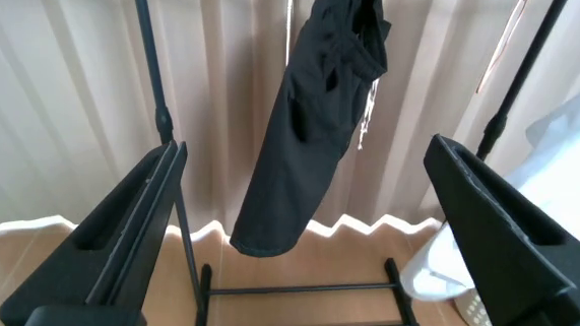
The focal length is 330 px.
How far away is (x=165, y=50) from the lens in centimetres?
95.5

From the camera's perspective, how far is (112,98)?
1033 mm

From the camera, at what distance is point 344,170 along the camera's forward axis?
1.320 metres

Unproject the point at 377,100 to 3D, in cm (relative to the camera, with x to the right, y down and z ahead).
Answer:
(30.1, -21.9, 116.5)

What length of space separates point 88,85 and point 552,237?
3.798 ft

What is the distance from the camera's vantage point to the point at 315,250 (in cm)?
142.4

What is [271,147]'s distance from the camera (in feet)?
1.799

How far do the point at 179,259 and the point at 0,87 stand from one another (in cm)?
83.8

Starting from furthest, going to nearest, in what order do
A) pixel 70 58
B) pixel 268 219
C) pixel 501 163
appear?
pixel 501 163
pixel 70 58
pixel 268 219

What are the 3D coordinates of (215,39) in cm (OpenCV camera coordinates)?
(-21.7, -35.8, 95.1)

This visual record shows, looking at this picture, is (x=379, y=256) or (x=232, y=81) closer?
(x=232, y=81)

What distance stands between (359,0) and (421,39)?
1.461 ft

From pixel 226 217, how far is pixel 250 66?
2.127 ft

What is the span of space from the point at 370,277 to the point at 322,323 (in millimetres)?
289

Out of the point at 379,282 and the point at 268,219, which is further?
the point at 379,282

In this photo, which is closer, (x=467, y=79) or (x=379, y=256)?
(x=467, y=79)

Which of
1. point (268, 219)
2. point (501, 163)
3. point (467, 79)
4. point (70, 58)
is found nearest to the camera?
point (268, 219)

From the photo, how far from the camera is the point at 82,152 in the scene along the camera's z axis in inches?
45.26

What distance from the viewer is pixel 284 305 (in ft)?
4.020

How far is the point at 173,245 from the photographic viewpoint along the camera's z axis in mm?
1380

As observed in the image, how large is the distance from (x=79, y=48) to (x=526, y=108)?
150.2 centimetres

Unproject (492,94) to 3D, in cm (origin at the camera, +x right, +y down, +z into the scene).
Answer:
(70.8, -23.9, 118.0)

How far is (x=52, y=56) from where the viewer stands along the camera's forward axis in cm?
93.2
